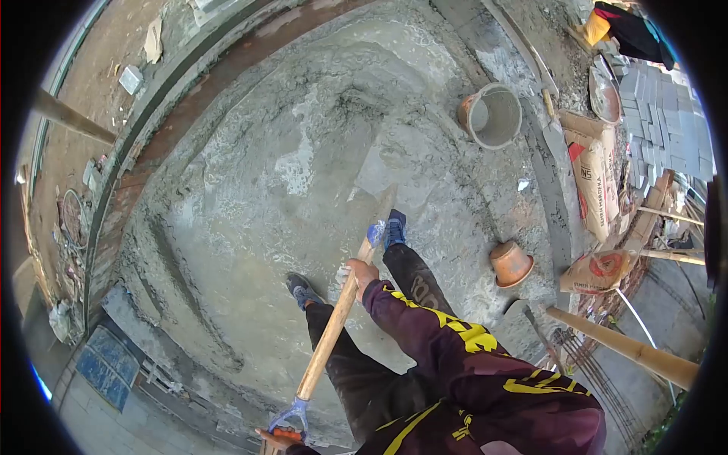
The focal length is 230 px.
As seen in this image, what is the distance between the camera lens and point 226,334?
3.804 ft

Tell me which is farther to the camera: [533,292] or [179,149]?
[533,292]

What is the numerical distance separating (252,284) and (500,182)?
1.313m

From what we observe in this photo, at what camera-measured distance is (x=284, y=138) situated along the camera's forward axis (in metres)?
0.824

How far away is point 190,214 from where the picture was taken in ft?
2.890

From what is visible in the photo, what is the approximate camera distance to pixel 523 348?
1.645 m

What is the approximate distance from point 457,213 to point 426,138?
1.758ft

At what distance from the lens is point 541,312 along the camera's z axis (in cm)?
144.1

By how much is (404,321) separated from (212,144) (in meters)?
0.959

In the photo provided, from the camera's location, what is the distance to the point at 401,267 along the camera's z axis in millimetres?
791

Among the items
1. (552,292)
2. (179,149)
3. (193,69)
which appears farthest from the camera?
(552,292)

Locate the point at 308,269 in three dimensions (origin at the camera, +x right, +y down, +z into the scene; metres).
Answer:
(-0.277, 0.167, 1.070)

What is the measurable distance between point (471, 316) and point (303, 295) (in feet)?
3.408

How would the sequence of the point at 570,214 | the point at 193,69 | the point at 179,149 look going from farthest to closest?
1. the point at 570,214
2. the point at 179,149
3. the point at 193,69

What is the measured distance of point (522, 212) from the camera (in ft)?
3.336

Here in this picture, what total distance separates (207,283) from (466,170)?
1.390 m

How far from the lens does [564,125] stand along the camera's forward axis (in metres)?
0.729

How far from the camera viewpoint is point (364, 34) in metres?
0.656

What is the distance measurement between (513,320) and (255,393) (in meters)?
2.104

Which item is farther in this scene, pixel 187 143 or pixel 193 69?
pixel 187 143

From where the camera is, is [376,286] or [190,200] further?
[190,200]

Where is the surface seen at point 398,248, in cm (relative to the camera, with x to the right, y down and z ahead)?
(12.1, 5.7, 88.9)

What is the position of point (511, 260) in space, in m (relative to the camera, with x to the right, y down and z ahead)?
(0.705, 0.133, 0.978)
